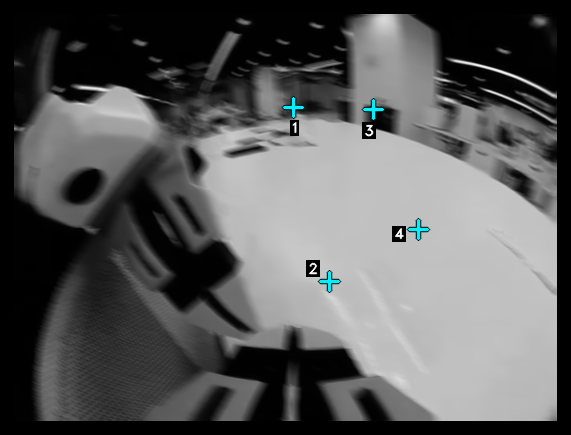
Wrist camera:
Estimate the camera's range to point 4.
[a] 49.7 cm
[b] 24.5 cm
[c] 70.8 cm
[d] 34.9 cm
[d]
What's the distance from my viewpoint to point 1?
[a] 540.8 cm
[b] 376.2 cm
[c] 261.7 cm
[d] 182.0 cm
[a]
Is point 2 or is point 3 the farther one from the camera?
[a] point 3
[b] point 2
[a]
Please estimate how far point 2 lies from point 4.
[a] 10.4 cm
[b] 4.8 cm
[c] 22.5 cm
[c]
